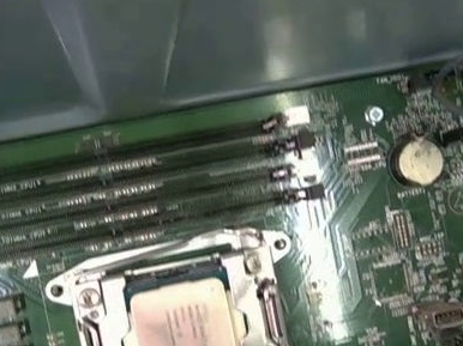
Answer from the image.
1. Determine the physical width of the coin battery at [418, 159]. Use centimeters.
Just about 2.3 centimeters.
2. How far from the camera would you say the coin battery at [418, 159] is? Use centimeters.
20.0 centimeters.
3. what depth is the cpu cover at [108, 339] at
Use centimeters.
It's 19.0 centimeters away.
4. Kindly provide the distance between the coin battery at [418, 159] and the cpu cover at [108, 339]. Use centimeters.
Somewhere around 14.9 centimeters.
